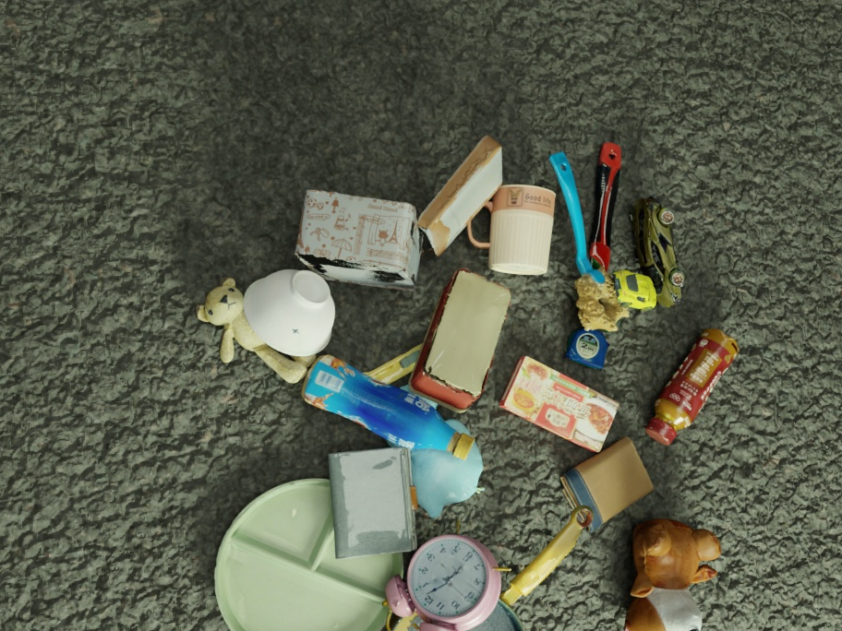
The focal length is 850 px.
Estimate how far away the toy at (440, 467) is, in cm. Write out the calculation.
Edges: (415, 492), (480, 448)
Real size ≈ 10.0 cm
Size in the image = √((480 − 415)² + (492 − 448)²) = 78 px
Depth = focal length × real size ÷ size in the image = 850 × 10.0 ÷ 78 = 109.0 cm
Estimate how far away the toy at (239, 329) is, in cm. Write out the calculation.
Edges: (206, 294), (300, 381)
Real size ≈ 15.6 cm
Size in the image = √((300 − 206)² + (381 − 294)²) = 128 px
Depth = focal length × real size ÷ size in the image = 850 × 15.6 ÷ 128 = 103.6 cm
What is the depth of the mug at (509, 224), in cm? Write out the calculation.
Edges: (511, 184), (511, 274)
Real size ≈ 12.0 cm
Size in the image = 274 − 184 = 90 px
Depth = focal length × real size ÷ size in the image = 850 × 12.0 ÷ 90 = 113.3 cm
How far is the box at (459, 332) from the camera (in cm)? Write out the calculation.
Edges: (486, 278), (439, 403)
Real size ≈ 17.0 cm
Size in the image = √((486 − 439)² + (403 − 278)²) = 134 px
Depth = focal length × real size ÷ size in the image = 850 × 17.0 ÷ 134 = 107.8 cm
